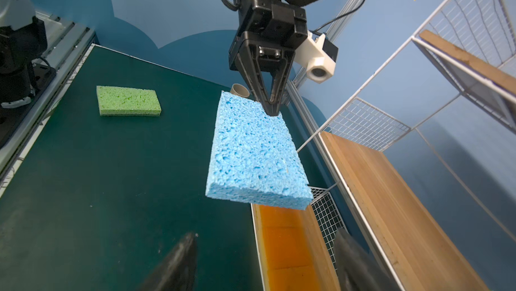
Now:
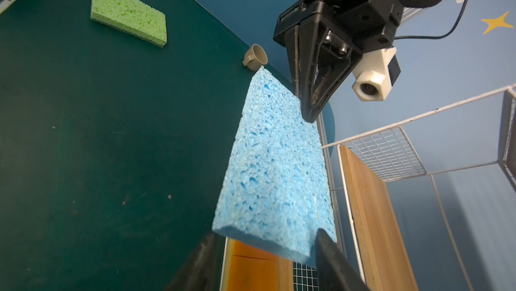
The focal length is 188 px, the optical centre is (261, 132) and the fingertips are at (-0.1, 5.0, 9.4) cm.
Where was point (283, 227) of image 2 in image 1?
[256, 180]
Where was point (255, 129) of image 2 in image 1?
[223, 129]
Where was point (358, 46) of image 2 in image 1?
[287, 46]
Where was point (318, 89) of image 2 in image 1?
[273, 89]
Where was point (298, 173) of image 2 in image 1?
[265, 148]
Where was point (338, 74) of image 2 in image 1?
[282, 72]
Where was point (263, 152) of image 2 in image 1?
[231, 141]
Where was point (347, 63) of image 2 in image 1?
[285, 62]
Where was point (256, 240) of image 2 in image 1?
[235, 190]
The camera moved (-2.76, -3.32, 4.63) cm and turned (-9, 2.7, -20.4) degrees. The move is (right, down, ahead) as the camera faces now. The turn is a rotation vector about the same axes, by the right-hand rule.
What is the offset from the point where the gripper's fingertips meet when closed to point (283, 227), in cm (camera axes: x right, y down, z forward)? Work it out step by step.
In image 1: (256, 180)
Lens distortion: small
Without the rotation = (256, 180) rotated by (9, -2.7, 20.4) degrees = (237, 144)
Parallax in y = 144 - 227 = -83 px
Pixels from centre = 144 - 132 = 12 px
Depth = (focal length * move down - pixels from centre * move ahead) / parallax = (188 * (-3.32) - 12 * 4.63) / (-83) = (-624.16 - 55.56) / (-83) = -679.72 / (-83) = 8.2 cm
Right of the camera: about 1.0 cm
Down from the camera: about 3.9 cm
Offset = (right, down, depth) - fingertips = (1.0, 3.9, 8.2) - (-0.1, 5.0, 9.4) = (1.1, -1.1, -1.2) cm
Between the fingers? maybe
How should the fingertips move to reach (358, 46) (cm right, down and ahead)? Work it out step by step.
In image 1: (287, 46)
Lens distortion: small
Without the rotation = (287, 46) rotated by (9, -2.7, 20.4) degrees = (316, 23)
Parallax in x = 316 - 358 = -42 px
Pixels from centre = 316 - 261 = 55 px
Depth = (focal length * move right - pixels from centre * move ahead) / parallax = (188 * (-2.76) - 55 * 4.63) / (-42) = (-518.88 - 254.65) / (-42) = -773.53 / (-42) = 18.4 cm
Right of the camera: about 9.5 cm
Down from the camera: about -7.8 cm
Offset = (right, down, depth) - fingertips = (9.5, -7.8, 18.4) - (-0.1, 5.0, 9.4) = (9.6, -12.8, 9.0) cm
Between the fingers? no
